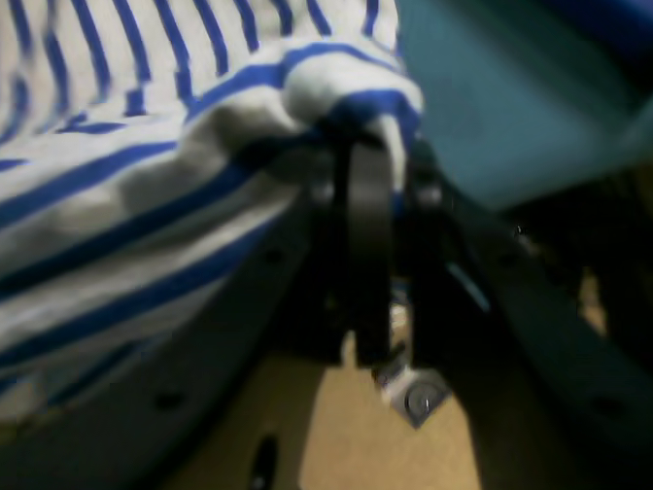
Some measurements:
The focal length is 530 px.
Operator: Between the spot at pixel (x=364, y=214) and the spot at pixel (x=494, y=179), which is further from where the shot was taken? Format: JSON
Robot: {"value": "spot at pixel (x=494, y=179)"}
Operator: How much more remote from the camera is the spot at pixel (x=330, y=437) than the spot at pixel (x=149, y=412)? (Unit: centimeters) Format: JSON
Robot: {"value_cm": 92.3}
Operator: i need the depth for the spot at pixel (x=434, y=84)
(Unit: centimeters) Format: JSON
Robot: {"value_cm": 25.3}
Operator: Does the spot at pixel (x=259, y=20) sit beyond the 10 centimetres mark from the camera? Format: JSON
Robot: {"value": true}
